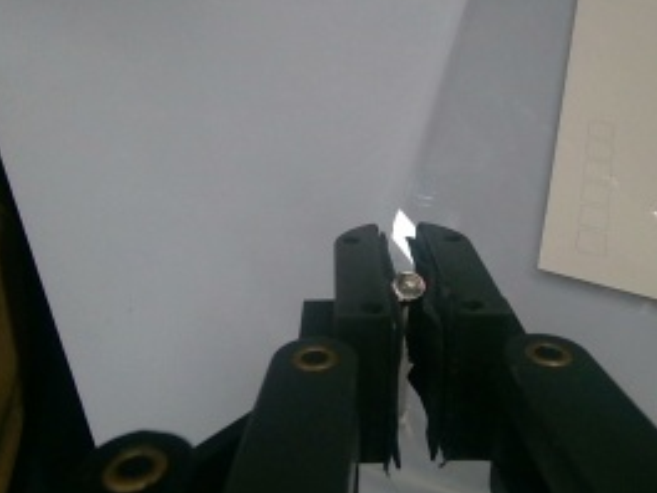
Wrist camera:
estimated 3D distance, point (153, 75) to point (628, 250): 7 in.
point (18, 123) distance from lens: 8 in.
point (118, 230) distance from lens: 7 in.
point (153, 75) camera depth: 9 in.
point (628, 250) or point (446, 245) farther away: Point (628, 250).
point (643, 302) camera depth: 6 in.
